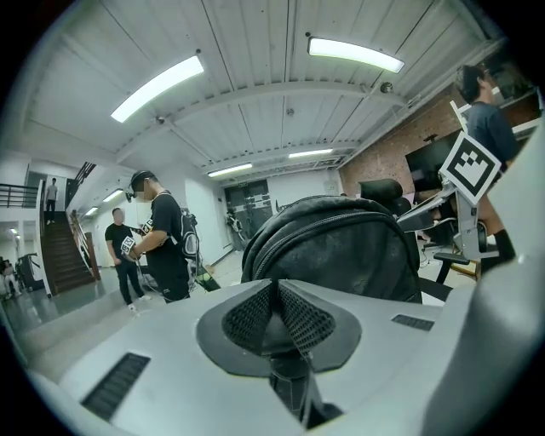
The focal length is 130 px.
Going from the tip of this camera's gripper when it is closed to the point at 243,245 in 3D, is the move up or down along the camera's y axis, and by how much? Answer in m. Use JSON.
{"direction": "down", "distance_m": 0.983}

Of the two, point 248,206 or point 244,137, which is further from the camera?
point 248,206

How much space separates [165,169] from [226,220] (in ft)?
8.666

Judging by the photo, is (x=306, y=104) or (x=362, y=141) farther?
(x=362, y=141)

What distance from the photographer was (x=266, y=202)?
460.8 centimetres

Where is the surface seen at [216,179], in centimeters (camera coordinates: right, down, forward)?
(-204.3, -135.5, 416.2)

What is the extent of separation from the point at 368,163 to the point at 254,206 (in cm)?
398.0

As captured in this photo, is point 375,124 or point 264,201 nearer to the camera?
point 375,124

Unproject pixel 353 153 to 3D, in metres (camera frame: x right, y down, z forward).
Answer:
(2.520, -2.073, 3.516)

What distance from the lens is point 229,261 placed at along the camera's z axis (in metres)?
3.454

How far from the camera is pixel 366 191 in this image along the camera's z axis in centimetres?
65.6

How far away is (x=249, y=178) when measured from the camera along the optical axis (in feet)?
14.609

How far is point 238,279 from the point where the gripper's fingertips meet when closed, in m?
2.528

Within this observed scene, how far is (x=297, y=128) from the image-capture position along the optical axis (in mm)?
2502

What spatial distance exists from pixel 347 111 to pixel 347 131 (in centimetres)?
87.7

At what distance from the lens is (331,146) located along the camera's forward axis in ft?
10.769

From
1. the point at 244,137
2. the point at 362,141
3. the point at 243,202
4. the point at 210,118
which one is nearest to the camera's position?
the point at 210,118

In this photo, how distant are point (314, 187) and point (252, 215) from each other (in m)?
2.508

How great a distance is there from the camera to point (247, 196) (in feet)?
15.144

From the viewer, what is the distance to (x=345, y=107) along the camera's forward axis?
185.6 centimetres

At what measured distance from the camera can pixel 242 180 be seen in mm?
4451

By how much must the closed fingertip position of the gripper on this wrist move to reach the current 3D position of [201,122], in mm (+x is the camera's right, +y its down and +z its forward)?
(-1286, -1713, 1629)

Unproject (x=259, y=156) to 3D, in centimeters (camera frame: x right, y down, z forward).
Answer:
(-44.2, -170.4, 333.0)

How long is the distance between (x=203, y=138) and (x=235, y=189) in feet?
8.266

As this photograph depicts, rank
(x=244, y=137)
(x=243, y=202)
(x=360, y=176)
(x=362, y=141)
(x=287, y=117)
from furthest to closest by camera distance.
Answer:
1. (x=243, y=202)
2. (x=360, y=176)
3. (x=362, y=141)
4. (x=244, y=137)
5. (x=287, y=117)

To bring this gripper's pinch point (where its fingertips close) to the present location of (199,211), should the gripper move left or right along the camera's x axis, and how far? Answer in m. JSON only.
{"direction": "left", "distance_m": 1.994}

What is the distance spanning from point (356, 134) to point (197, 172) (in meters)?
4.602
